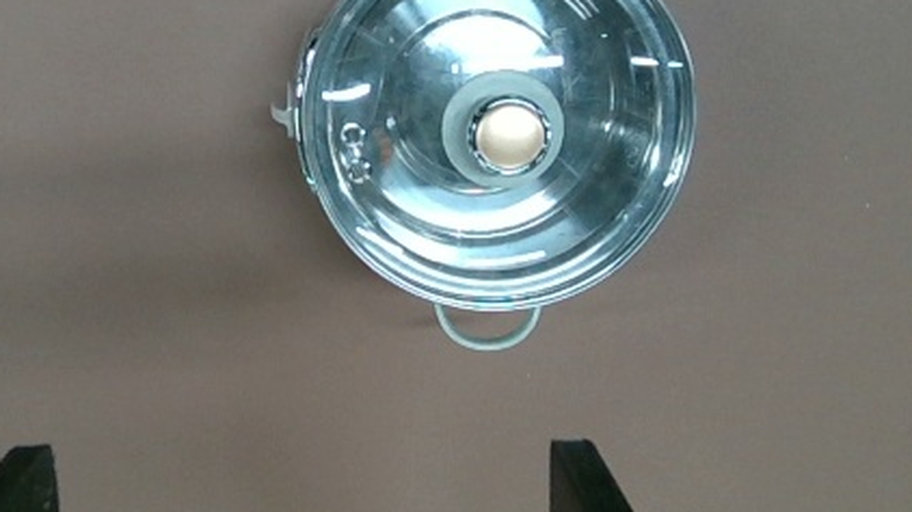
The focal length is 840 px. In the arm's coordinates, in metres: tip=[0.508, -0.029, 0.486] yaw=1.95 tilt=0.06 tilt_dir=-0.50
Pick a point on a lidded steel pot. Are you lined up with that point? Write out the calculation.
Lidded steel pot: pixel (495, 130)
Spot straight below the gripper: (361, 162)
Offset right in the image ≈ 0.076 m
Offset up in the image ≈ 0.025 m
Image right, in the arm's axes = (cos(yaw), sin(yaw)) = (cos(1.95), sin(1.95)) = (-0.370, 0.929)
Image up, in the arm's axes = (-sin(yaw), cos(yaw)) = (-0.929, -0.370)
Move = offset right × image right + offset up × image up = 0.076 × (-0.370, 0.929) + 0.025 × (-0.929, -0.370) = (-0.051, 0.061) m
New position = tip + move = (0.508, -0.029) + (-0.051, 0.061) = (0.457, 0.032) m
Length of the move = √((-0.051)² + 0.061²) = 0.080 m
Lined up (within 0.02 m)? 0.080 ≥ 0.02, so no
